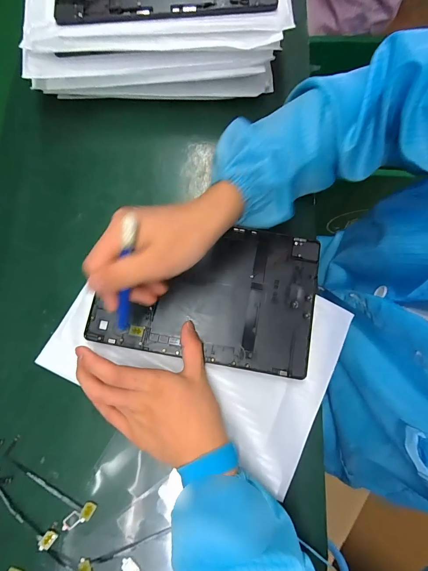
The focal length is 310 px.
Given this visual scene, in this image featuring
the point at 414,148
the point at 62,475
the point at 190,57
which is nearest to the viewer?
the point at 414,148

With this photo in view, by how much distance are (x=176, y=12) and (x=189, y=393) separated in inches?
15.27

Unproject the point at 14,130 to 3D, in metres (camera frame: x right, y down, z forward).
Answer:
(-0.251, -0.194, 0.387)

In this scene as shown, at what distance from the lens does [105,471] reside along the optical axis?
30.3cm

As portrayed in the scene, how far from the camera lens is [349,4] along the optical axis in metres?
0.604

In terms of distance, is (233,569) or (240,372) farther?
(240,372)

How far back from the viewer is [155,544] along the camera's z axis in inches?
11.35

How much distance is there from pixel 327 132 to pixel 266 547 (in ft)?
1.148

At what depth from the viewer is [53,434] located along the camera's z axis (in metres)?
0.313

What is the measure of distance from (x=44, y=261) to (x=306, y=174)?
0.299 m

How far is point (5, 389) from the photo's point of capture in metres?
0.320

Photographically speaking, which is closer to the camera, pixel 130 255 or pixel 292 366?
pixel 130 255

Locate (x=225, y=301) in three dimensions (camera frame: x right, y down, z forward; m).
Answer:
(0.013, 0.018, 0.338)

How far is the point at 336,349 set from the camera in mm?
333

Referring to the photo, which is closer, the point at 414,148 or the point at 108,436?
the point at 414,148

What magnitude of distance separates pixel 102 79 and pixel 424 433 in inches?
18.25

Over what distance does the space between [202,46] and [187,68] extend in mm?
26

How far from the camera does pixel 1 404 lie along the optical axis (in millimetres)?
316

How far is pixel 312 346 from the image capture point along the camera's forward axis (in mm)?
332

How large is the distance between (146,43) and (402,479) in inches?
21.53

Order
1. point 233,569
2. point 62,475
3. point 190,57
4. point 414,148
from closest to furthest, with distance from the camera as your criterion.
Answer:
point 233,569, point 414,148, point 62,475, point 190,57

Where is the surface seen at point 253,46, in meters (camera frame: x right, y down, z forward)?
(0.042, -0.253, 0.326)

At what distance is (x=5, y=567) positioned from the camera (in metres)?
0.281
